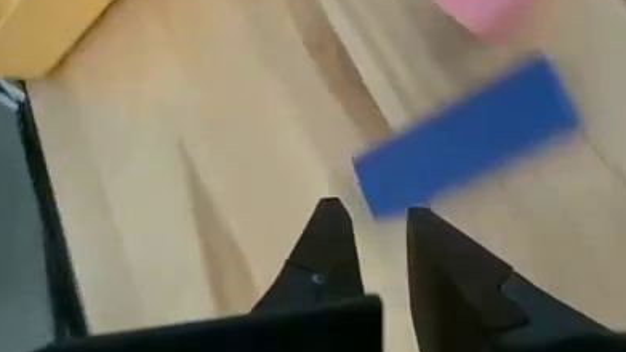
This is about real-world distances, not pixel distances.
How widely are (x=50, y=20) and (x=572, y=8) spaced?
276mm

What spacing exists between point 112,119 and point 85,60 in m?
0.052

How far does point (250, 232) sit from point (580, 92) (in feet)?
0.494

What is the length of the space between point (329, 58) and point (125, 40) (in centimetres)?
15.3

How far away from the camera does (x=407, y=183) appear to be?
7.35 inches

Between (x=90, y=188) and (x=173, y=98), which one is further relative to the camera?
(x=90, y=188)

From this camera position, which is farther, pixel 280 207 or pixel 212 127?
pixel 212 127

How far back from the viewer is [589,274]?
15.2 centimetres

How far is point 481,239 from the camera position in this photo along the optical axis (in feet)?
0.568

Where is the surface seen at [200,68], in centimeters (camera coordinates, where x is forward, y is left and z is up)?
(26.6, 5.6, 5.5)

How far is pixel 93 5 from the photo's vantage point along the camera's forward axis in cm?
30.7

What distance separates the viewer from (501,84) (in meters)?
0.166

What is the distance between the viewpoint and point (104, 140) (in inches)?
12.57

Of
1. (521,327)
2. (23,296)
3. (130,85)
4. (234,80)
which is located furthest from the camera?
(23,296)

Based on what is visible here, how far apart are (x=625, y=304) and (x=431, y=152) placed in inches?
2.99

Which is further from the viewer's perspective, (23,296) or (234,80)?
(23,296)

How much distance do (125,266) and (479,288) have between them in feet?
0.863

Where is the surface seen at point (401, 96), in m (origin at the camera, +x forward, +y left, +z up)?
(0.193, -0.034, 0.030)

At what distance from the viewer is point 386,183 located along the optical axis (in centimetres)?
19.2

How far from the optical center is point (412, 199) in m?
0.185

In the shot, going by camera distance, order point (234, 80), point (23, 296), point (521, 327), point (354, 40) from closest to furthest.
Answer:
point (521, 327) → point (354, 40) → point (234, 80) → point (23, 296)

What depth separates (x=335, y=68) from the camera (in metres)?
0.213

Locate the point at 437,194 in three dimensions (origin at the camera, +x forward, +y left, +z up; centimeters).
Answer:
(18.0, -4.4, -0.6)
